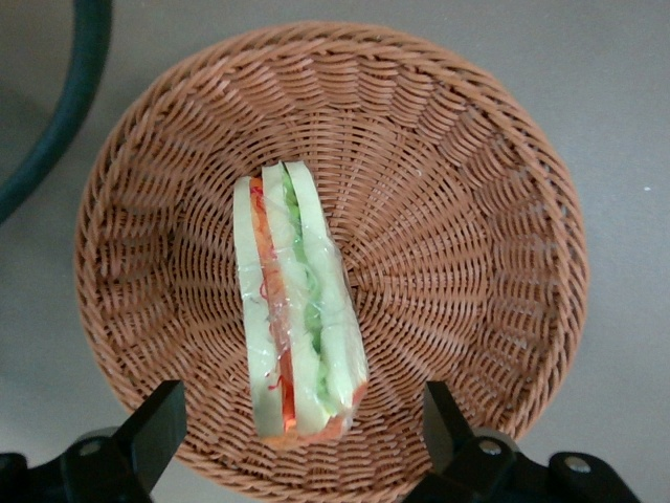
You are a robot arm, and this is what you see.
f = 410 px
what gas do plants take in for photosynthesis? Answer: carbon dioxide
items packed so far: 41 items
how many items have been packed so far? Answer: 41 items have been packed so far.
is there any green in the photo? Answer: yes, there is
Calculate the distance from the sandwich at <298, 315> to the basket at <450, 211>. Answer: around 0.126m
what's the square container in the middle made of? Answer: it's actually round, and looks woven
Work out how much farther pixel <579, 416> lies from the camera than pixel <453, 233> does. Answer: around 0.045m
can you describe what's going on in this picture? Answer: a wrapped sandwich with orange and green fillings lies in a round woven basket on a plain grey surface. two black gripper fingers reach in from the bottom, and a dark teal curved tube shows at the top left.
In this picture, how far from the camera is pixel <329, 293>? Answer: around 0.193m
How much deeper does the basket at <450, 211> sit in the image than the sandwich at <298, 315>? Answer: around 0.071m
